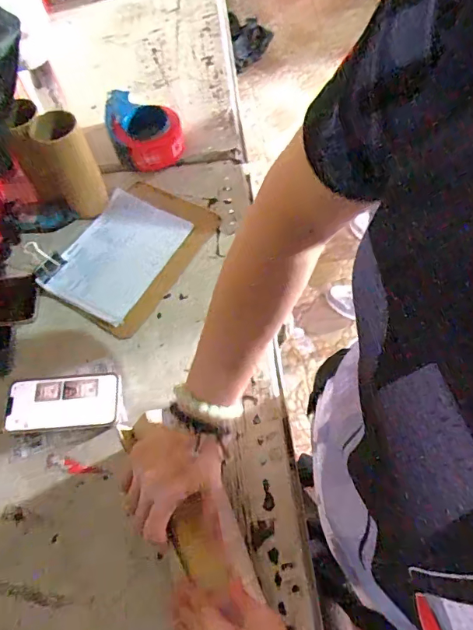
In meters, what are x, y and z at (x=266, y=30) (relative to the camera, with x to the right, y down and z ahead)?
(0.155, -1.474, 2.321)

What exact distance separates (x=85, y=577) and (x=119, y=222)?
50.0 cm

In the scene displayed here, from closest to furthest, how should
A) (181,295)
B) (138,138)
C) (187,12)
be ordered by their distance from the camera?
(181,295) < (138,138) < (187,12)

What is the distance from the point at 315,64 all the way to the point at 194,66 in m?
1.548

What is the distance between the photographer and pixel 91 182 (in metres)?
0.699

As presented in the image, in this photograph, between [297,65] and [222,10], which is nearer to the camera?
[222,10]

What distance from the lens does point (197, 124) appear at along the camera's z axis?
838 mm

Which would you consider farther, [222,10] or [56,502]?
[222,10]

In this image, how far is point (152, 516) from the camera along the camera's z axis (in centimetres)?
41.9

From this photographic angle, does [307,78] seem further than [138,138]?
Yes

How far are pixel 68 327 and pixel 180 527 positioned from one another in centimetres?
34.6

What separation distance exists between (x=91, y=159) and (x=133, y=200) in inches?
3.96

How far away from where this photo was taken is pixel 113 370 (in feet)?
2.029

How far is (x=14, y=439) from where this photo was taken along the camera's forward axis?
0.577 metres

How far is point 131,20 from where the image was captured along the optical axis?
1031mm

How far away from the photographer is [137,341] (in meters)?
0.639

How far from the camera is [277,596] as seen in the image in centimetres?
48.2

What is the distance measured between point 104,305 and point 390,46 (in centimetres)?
52.9

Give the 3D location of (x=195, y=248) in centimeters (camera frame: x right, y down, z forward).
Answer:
(-6.5, -10.6, 71.5)

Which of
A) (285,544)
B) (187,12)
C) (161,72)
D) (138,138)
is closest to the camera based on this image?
(285,544)

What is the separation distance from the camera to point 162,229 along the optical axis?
73.1cm

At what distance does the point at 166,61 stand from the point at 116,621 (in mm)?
989

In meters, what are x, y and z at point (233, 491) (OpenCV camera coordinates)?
(-0.003, 0.209, 0.529)
